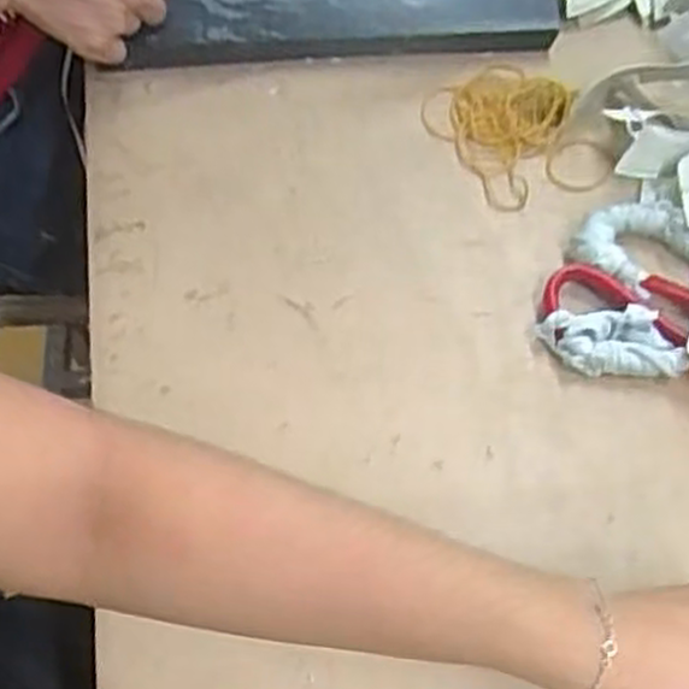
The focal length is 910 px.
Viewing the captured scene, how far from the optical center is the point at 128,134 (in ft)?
2.089

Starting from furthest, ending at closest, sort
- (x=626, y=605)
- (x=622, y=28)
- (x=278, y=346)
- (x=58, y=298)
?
1. (x=58, y=298)
2. (x=622, y=28)
3. (x=278, y=346)
4. (x=626, y=605)

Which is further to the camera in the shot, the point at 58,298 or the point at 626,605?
the point at 58,298

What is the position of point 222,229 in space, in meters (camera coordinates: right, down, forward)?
(-0.075, -0.065, 0.596)

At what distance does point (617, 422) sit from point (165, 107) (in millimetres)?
360

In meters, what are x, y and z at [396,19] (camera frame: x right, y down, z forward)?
(0.036, -0.210, 0.682)

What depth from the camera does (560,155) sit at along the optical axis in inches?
24.89

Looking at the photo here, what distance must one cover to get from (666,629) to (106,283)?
392 mm

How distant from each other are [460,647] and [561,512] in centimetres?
19.2

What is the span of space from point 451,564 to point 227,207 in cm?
34.1

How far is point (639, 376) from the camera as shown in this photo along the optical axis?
20.98 inches

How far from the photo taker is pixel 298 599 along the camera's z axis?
0.333 meters

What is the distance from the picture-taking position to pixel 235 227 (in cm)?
59.7

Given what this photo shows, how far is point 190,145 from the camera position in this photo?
2.063ft

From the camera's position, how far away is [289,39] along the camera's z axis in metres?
0.662

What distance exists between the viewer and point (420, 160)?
626 millimetres

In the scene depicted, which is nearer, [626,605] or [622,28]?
[626,605]

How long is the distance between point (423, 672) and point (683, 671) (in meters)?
0.155

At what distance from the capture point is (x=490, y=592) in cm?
31.9

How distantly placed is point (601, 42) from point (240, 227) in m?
0.286

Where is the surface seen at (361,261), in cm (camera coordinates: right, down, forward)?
(1.1, -4.5, 58.2)

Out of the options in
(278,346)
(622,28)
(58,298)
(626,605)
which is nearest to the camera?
(626,605)
